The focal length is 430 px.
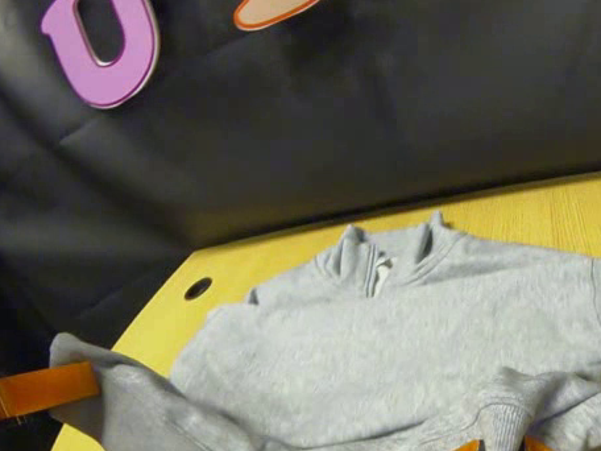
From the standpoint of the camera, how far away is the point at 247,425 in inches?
11.68

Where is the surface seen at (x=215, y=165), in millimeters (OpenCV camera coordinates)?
(-134, -99, 628)

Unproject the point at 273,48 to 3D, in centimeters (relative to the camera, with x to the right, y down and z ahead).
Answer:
(-5.7, -24.5, 49.8)

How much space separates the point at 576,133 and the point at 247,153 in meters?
0.431

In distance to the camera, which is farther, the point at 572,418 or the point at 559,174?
the point at 559,174

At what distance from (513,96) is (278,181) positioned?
0.333 m

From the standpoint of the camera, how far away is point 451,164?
482 millimetres

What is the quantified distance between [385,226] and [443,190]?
8.9 cm

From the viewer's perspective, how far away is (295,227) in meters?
0.652

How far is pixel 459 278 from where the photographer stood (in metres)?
0.318

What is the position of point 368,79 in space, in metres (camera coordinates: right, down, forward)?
(0.065, -0.194, 0.477)

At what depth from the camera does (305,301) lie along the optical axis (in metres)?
0.440

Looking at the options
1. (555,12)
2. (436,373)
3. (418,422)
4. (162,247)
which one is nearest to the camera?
(418,422)

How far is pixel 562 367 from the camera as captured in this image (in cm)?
20.2

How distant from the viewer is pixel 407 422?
22.6cm

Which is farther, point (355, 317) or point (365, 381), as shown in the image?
point (355, 317)

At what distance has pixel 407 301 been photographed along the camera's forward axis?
32.9cm

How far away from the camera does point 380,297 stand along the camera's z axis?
35.3 cm

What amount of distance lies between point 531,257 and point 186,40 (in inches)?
21.05

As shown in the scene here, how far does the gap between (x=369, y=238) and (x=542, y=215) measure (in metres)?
0.209

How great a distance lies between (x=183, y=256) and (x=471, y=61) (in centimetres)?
59.9

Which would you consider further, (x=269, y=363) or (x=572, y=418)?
(x=269, y=363)

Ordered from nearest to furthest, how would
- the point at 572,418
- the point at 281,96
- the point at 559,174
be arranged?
the point at 572,418, the point at 559,174, the point at 281,96
